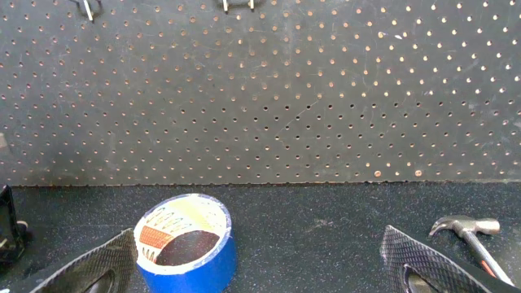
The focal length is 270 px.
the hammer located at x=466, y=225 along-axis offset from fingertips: 13 cm.
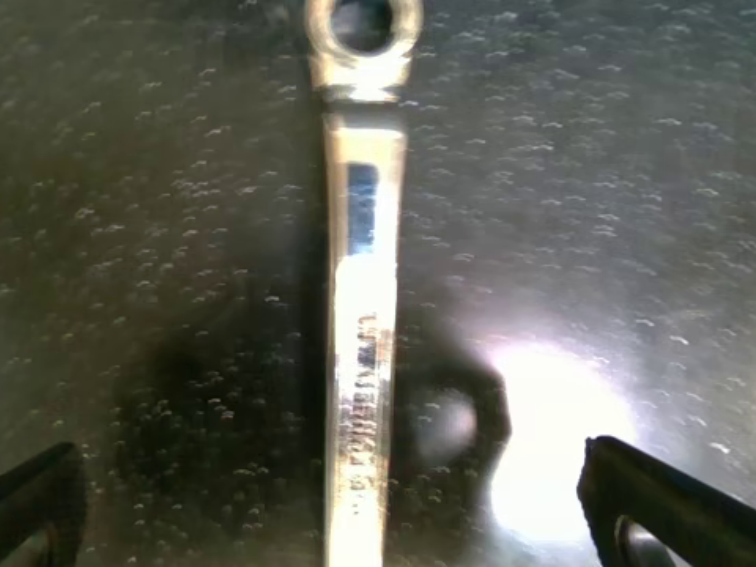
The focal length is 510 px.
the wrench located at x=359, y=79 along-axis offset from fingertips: 6 cm.
